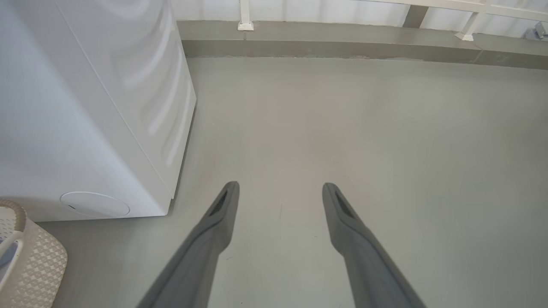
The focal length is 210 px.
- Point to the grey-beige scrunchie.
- No grey-beige scrunchie in view
- Give the pixel coordinates of the low kerb.
- <342, 42>
